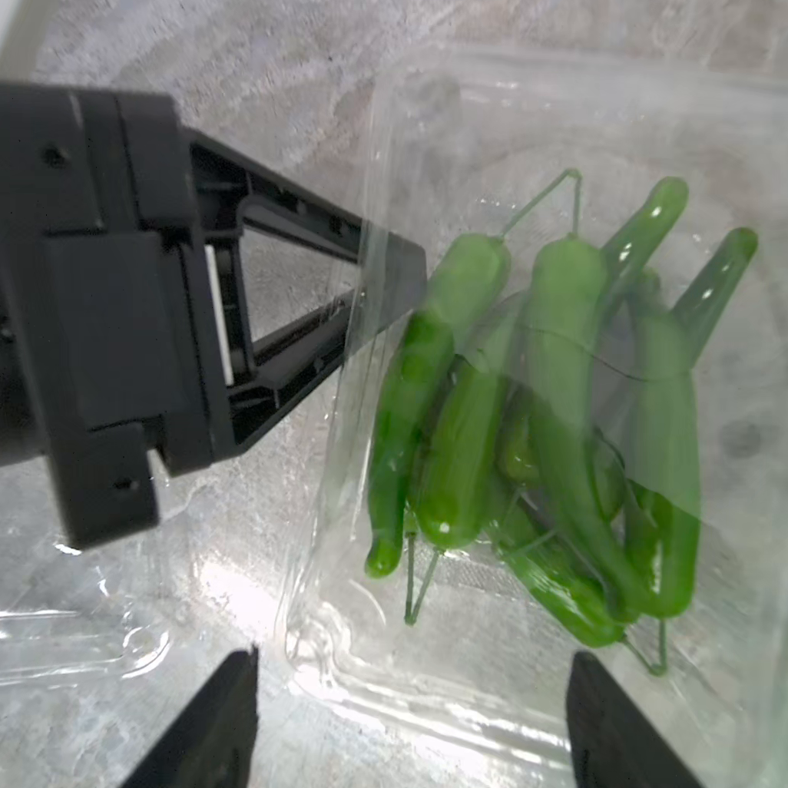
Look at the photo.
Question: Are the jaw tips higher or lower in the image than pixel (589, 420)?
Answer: lower

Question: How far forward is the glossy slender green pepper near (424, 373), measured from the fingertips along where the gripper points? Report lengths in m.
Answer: 0.08 m

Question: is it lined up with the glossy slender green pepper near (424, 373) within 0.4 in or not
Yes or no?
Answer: no

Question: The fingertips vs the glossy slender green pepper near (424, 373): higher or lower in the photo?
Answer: lower

